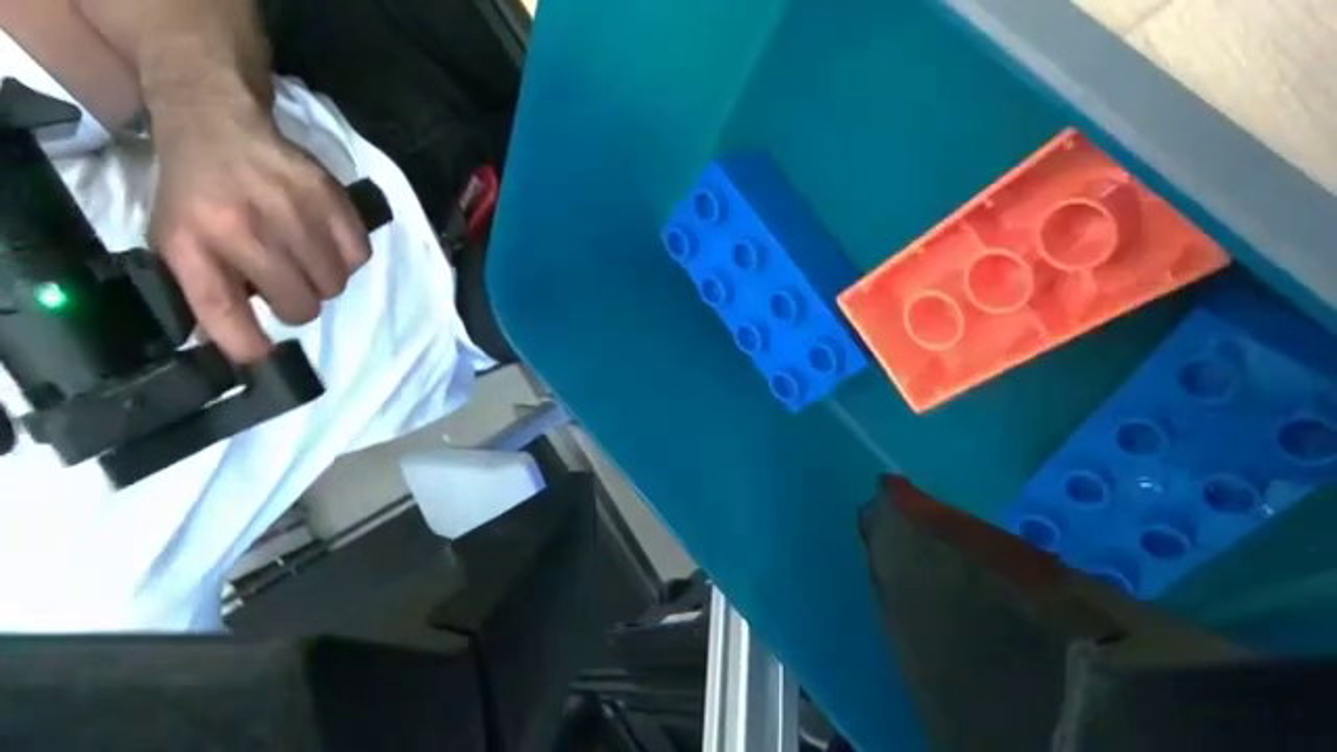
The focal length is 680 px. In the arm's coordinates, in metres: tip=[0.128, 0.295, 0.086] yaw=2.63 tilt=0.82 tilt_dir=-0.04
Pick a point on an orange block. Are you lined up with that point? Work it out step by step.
Orange block: pixel (1028, 268)
Going straight down, the gripper lands at: (937, 320)
Offset right in the image ≈ 0.013 m
Offset up in the image ≈ 0.018 m
Image right, in the arm's axes = (cos(yaw), sin(yaw)) = (cos(2.63), sin(2.63)) = (-0.872, 0.490)
Image up, in the arm's axes = (-sin(yaw), cos(yaw)) = (-0.490, -0.872)
Move = offset right * image right + offset up * image up = 0.013 * (-0.872, 0.490) + 0.018 * (-0.490, -0.872) = (-0.020, -0.009) m
Goal = tip + move = (0.128, 0.295) + (-0.020, -0.009) = (0.108, 0.286) m
Distance to move = sqrt((-0.020)^2 + (-0.009)^2) = 0.022 m
Lined up (within 0.02 m)? 0.022 >= 0.02, so no
